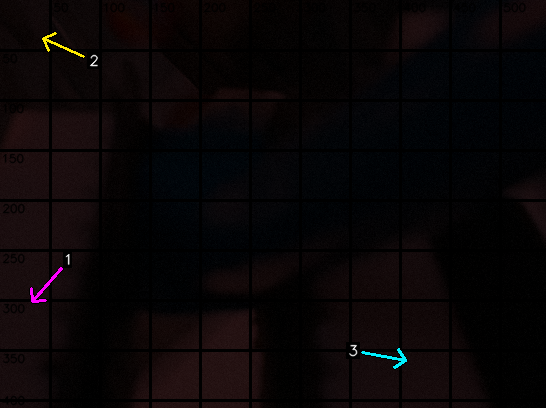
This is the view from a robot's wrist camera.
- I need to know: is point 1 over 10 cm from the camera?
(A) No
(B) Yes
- A
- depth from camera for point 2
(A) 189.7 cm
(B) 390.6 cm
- B
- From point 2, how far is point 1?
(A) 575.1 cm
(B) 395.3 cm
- B
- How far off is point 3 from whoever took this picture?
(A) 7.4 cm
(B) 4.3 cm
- A
